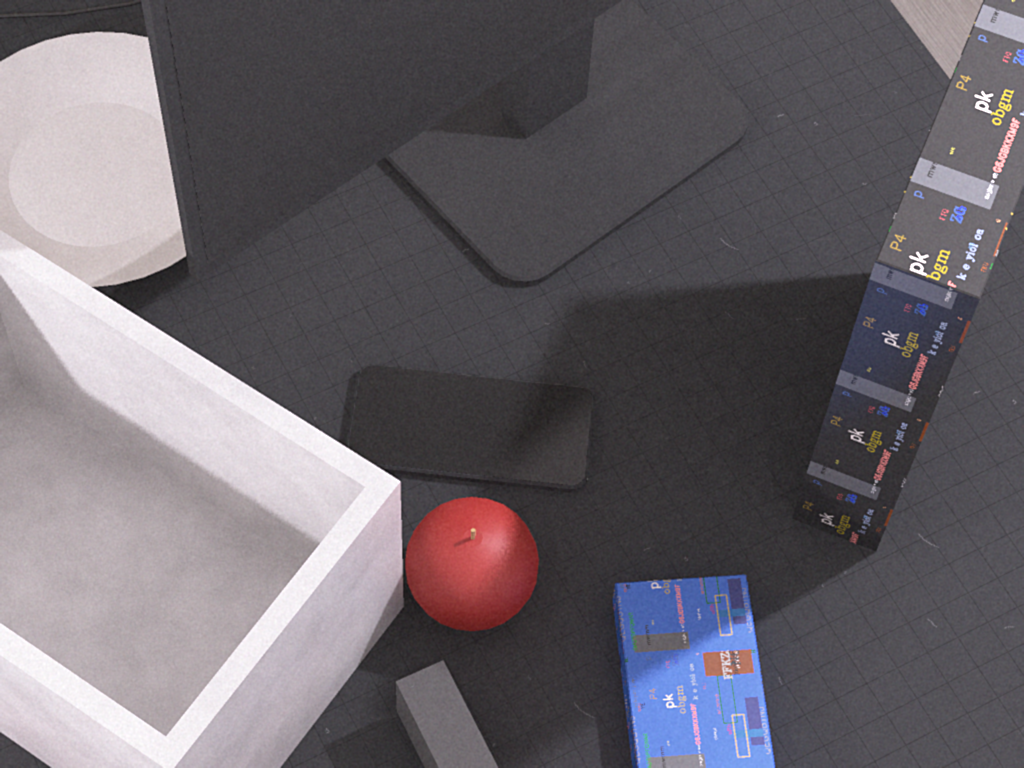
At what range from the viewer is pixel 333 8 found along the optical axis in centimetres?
123.2

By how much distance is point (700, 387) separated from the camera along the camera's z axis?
4.762 ft

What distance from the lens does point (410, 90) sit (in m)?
1.354

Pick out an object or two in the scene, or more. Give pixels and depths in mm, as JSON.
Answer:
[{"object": "box", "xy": [923, 286], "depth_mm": 1145}]

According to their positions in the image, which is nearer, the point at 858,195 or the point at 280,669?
the point at 280,669

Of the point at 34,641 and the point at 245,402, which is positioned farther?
the point at 34,641

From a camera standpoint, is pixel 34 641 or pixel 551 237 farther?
pixel 551 237

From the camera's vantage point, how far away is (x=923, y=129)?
155.6 cm

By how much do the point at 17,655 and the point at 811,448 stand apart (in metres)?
0.529

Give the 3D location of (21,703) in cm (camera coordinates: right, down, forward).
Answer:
(-26.7, 17.4, 122.8)

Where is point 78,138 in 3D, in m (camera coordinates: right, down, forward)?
(-0.293, -0.166, 1.525)

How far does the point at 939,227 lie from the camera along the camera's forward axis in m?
1.153

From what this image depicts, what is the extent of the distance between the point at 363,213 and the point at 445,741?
0.395m

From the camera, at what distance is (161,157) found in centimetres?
152.0

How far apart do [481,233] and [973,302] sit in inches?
17.25

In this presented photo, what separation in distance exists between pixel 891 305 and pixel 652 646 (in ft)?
0.921

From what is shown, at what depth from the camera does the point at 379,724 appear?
4.376ft

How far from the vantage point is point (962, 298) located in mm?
1140
